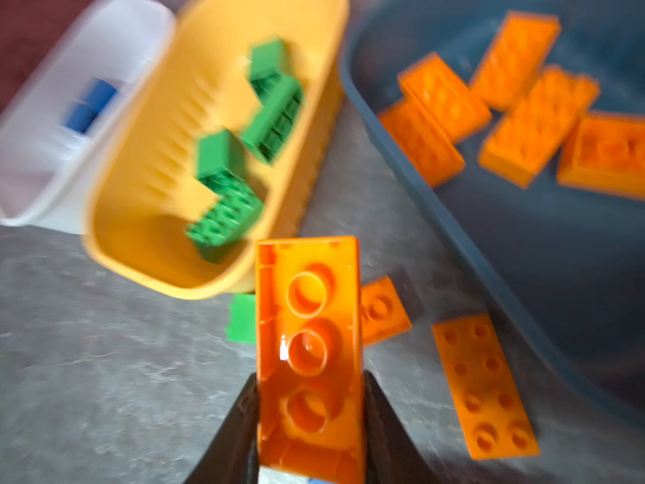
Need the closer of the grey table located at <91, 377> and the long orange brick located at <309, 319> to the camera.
The long orange brick

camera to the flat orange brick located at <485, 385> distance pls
6.1 inches

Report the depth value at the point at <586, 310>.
6.2 inches

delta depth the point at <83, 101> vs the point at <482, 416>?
6.0 inches

